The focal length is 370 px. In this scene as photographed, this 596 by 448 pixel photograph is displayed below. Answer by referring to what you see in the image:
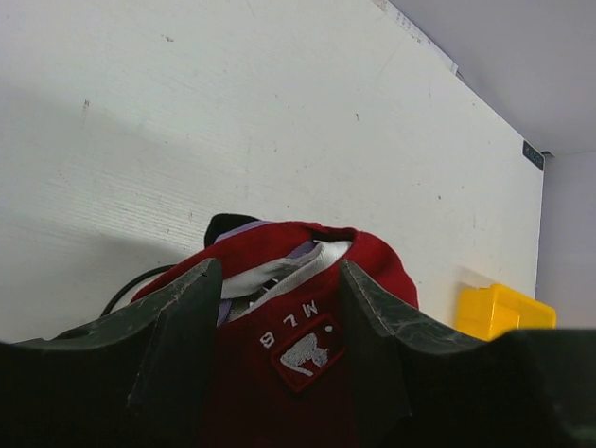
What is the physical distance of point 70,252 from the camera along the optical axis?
0.289 metres

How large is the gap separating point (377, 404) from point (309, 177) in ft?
1.227

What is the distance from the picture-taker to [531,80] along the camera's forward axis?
65.6cm

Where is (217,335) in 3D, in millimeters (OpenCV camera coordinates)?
(-30, 42, 138)

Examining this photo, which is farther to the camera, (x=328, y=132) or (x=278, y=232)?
(x=328, y=132)

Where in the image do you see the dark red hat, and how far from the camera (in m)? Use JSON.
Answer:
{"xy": [303, 375], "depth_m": 0.131}

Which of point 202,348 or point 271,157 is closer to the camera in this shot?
point 202,348

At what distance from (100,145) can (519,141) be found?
31.21 inches

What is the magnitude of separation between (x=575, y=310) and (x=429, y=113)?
0.548 meters

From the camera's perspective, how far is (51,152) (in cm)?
28.3

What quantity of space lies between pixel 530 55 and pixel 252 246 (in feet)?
2.135

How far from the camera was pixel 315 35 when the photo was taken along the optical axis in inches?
17.76

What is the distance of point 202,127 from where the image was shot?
360mm

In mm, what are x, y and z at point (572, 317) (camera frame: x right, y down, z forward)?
(575, 196, 777)

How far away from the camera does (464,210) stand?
2.096ft

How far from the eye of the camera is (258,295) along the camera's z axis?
15.8 centimetres

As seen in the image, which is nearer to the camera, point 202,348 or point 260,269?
point 202,348

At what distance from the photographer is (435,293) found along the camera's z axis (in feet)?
1.897
